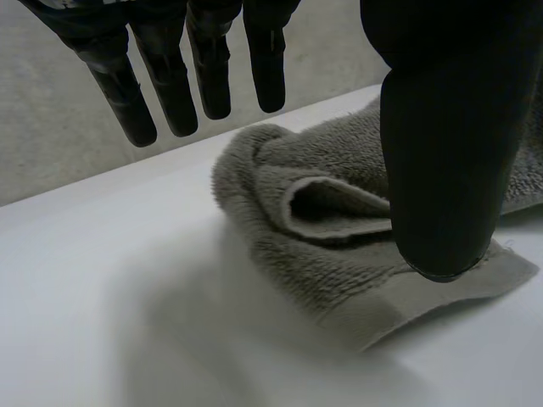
closer one? the point at 128,365 / the point at 354,392
the point at 354,392
Camera-to-point at 24,302 range in inches? No need to be exact.
13 inches
Estimate the distance from the camera to the point at 355,82. In inches, please. No need to be exact.
33 inches
Could you work out the distance between the point at 128,365 and the point at 354,392 in inches? No need to be exact.
7 inches
Estimate how far from the lens the point at 354,75 is. In inches, please. No need to be exact.
33 inches
how far away is the point at 24,302 from the point at 436,349
In inches, please. No need to be exact.
14 inches
How far into the scene is the point at 303,329, counting from the camera in inches? No need to be exact.
10 inches
What is the depth value of the point at 436,349 in inches? No need to be exact.
9 inches
